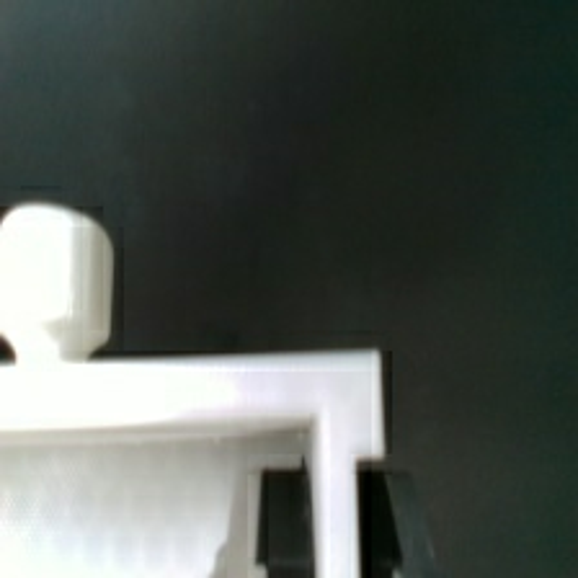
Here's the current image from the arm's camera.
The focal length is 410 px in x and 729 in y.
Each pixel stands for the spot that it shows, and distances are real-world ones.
A straight line from the point at (91,161) to the point at (225,308) would be 1.9 in long.
The point at (383,156) is at a depth of 5.1 in.
Along the camera's viewing axis, the point at (501,367) is 5.5 in out.
Seen from the camera, the point at (455,550) lies at a depth of 5.8 in.
The point at (225,308) lies at roughly 5.2 in from the camera.
